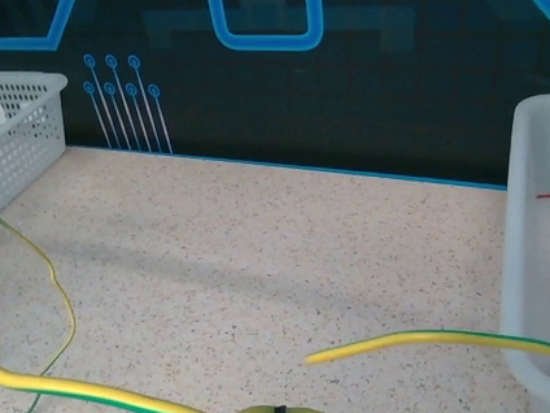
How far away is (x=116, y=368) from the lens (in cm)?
44.1

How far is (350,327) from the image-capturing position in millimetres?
440

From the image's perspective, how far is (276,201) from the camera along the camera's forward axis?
0.598 meters

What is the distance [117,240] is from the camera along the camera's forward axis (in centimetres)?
58.4

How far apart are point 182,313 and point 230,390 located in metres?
0.102

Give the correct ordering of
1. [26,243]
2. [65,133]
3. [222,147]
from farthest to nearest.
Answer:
[65,133] → [222,147] → [26,243]

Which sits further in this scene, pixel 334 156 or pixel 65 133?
pixel 65 133

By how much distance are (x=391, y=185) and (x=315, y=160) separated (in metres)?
0.112

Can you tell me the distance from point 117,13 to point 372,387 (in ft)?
1.727

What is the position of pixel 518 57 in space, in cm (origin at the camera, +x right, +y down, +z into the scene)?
(23.6, -14.4, 49.9)

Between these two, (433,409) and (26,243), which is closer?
(433,409)

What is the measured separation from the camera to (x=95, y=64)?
0.699 meters

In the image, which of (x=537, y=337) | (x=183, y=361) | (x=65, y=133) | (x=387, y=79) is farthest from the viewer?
(x=65, y=133)

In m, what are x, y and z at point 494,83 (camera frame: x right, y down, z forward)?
(0.223, -0.124, 0.521)

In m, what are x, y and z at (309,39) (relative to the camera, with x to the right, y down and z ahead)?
(0.037, -0.181, 0.567)

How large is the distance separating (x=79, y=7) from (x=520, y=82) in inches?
20.68

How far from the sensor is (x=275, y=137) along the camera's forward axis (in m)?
0.663

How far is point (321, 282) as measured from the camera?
0.488 m

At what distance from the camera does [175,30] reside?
0.623 metres

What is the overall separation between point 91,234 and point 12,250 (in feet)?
0.314

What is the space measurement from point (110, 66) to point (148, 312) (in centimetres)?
36.6

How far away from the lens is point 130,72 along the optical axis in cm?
68.7

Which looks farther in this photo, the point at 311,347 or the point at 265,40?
the point at 265,40
